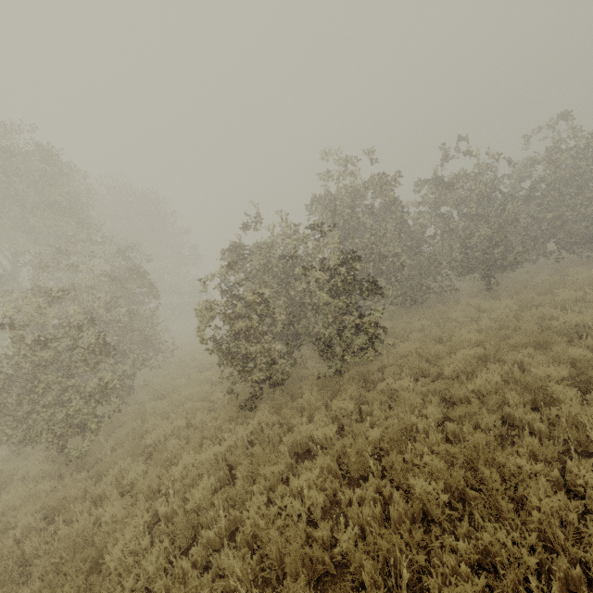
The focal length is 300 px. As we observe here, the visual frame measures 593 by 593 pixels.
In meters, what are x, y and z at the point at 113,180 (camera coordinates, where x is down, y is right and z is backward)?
(-9.95, -15.66, -25.38)

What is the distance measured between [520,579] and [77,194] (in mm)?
20120

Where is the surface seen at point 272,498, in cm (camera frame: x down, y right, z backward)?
(326, -38, -477)

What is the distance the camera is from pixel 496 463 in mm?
4117

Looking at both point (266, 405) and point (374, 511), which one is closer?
point (374, 511)

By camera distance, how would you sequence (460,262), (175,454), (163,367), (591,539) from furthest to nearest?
(163,367)
(460,262)
(175,454)
(591,539)

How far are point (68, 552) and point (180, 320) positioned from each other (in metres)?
30.4

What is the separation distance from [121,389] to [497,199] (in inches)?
763

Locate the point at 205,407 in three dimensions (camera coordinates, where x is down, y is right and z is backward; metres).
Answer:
(3.30, -2.72, -8.83)

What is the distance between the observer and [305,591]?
332 centimetres

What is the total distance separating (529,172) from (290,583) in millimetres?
19593

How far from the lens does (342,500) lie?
4656 mm

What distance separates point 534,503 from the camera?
305 centimetres

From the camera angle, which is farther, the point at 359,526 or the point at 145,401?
the point at 145,401

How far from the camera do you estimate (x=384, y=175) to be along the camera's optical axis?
12.0 m

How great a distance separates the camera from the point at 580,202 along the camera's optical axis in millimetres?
13484

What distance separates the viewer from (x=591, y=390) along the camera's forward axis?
5156 mm

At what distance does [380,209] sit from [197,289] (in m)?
22.5

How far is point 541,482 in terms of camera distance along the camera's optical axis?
142 inches

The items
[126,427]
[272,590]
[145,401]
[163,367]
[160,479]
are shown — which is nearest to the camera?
[272,590]

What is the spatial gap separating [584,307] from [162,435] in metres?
12.8

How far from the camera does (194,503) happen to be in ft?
15.7
